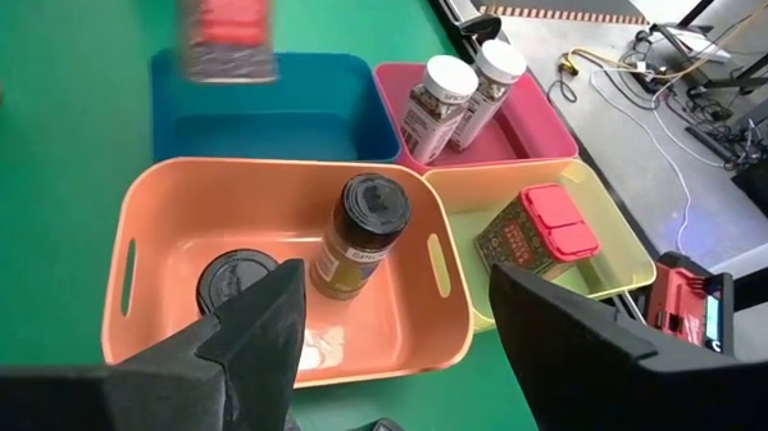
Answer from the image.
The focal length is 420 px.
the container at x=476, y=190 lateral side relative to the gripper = right
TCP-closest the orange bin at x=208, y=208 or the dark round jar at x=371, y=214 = the dark round jar
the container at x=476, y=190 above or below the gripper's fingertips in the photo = above
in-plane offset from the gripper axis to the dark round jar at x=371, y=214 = left: 0.5 cm, then down: 3.6 cm
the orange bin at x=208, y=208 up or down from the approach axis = down
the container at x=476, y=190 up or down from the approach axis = down
